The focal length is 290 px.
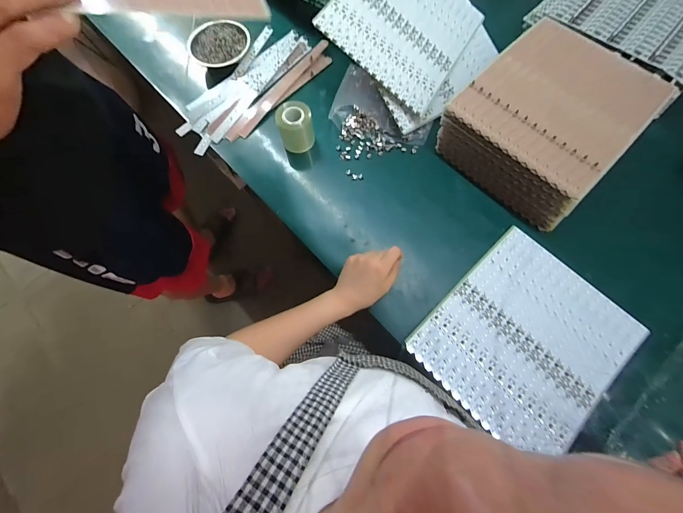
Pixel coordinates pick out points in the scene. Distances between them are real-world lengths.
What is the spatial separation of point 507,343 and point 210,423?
43.0cm

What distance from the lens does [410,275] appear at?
1.541 feet

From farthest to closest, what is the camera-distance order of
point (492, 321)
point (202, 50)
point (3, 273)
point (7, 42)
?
point (3, 273)
point (202, 50)
point (492, 321)
point (7, 42)

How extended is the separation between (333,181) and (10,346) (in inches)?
56.59

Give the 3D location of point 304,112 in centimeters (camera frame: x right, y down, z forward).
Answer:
(-6.5, -25.3, 51.1)

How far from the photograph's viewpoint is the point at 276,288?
1.185 metres

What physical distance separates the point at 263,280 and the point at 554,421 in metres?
0.994

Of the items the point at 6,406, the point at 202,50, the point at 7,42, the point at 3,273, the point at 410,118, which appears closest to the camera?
the point at 7,42

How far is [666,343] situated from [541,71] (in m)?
0.459

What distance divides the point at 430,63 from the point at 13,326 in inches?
64.47

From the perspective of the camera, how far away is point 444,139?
513 millimetres

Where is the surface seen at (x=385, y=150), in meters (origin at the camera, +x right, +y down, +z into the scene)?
(0.083, -0.202, 0.555)

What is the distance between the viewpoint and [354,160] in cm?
54.9

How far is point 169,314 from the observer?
1125 mm

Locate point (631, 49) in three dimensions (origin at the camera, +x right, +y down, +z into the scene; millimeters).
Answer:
(501, -357, 500)

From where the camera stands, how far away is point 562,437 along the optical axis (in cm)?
39.8

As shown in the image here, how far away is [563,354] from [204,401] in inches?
19.33

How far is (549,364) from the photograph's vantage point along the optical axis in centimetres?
43.2

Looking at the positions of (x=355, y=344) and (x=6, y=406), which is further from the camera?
(x=6, y=406)

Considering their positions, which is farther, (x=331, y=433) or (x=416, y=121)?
(x=416, y=121)

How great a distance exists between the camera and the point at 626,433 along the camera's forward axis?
1.321 ft

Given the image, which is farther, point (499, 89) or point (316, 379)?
point (499, 89)

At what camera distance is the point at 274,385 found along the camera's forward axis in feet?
0.752
